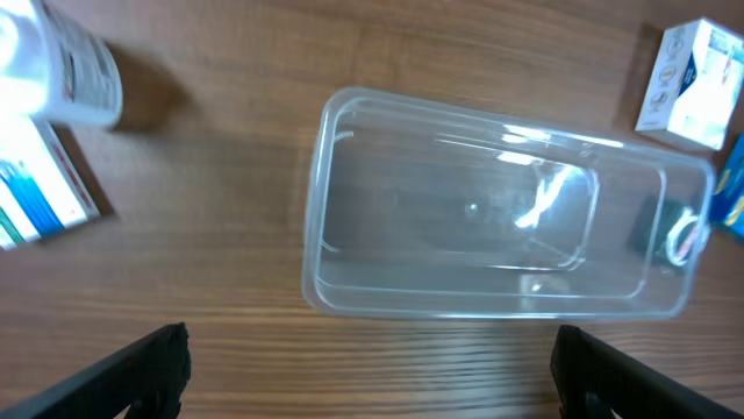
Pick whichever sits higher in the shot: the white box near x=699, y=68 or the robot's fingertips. The white box near x=699, y=68 is higher in the shot.
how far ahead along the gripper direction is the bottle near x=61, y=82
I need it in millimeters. About 119 mm, forward only.
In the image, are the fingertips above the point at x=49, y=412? Yes.
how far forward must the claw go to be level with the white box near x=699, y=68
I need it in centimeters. About 30.7 cm.
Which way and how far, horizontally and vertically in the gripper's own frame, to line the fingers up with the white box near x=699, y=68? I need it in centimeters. You'd move 30.9 cm to the right and 3.7 cm up.
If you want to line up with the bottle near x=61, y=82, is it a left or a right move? Confirmed: left.
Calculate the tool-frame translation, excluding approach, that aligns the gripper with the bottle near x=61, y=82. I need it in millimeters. To center the bottle near x=61, y=82 on the tool axis, the gripper moves 151 mm to the left and 48 mm up.
